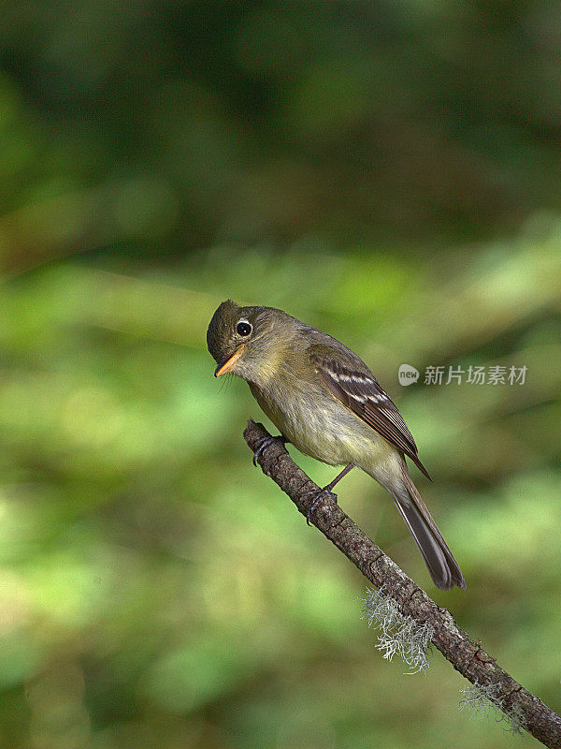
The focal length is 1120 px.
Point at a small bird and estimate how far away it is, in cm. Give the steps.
Location: (327, 412)
Endpoints: (226, 302), (465, 589)
Span in pixels = sqrt((465 - 226)^2 + (589 - 302)^2) = 373 px
Physical span ≈ 12.8 cm
Depth = focal length * physical span / span in pixels = 1120 * 12.8 / 373 = 38.4 cm
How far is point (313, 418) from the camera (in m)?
0.382
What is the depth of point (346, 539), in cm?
31.1
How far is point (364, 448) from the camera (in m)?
0.387
